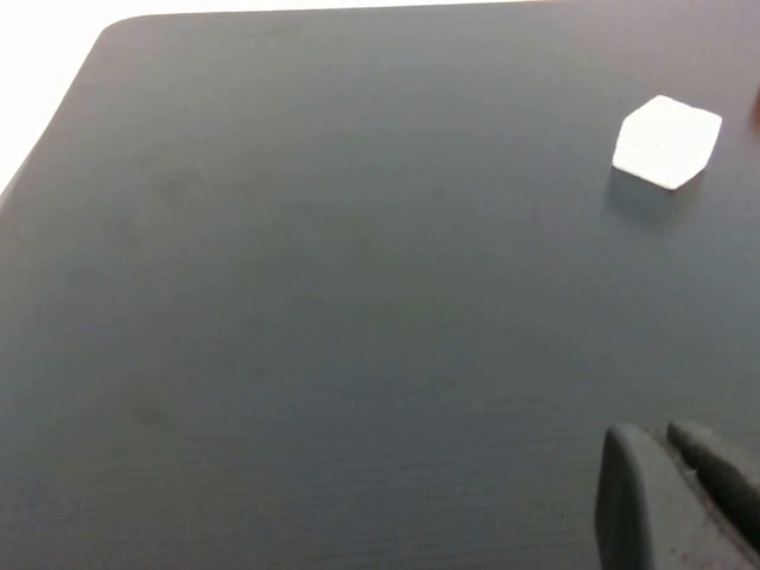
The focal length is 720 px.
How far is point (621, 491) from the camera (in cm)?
10.2
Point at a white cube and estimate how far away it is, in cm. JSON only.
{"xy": [666, 139], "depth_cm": 35.2}
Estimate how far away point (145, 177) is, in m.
0.375
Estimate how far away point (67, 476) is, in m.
0.237
